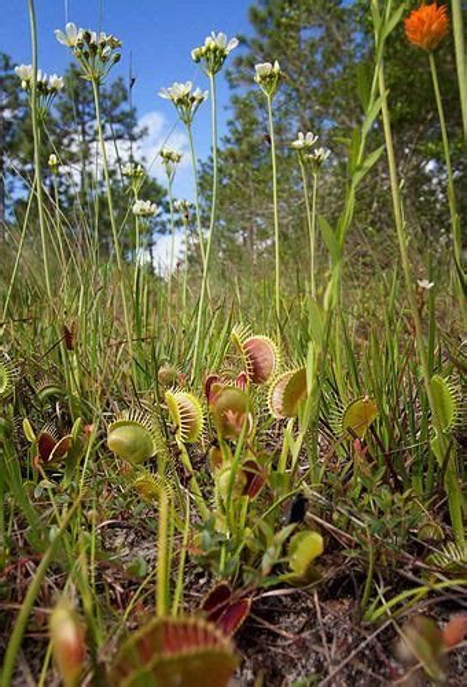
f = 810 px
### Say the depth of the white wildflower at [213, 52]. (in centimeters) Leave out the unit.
52.3

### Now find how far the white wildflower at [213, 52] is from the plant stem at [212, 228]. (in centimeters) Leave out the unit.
11.3

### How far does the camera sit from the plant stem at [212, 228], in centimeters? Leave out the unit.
54.3

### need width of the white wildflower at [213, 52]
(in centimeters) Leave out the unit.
2.7

